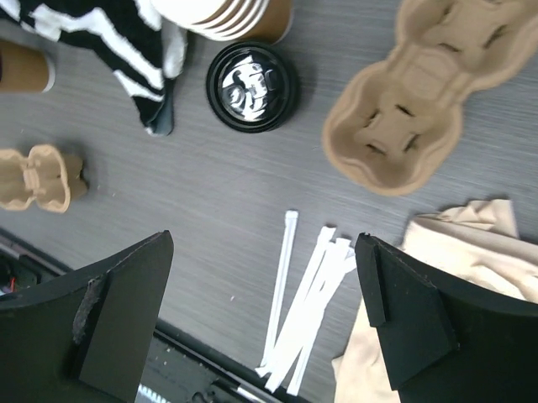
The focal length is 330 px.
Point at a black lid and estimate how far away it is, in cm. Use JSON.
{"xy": [250, 83], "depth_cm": 34.1}
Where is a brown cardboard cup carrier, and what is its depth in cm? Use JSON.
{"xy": [392, 128], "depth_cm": 32.3}
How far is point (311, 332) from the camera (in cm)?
41.9
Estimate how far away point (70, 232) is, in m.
0.584
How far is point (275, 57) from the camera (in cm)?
31.7
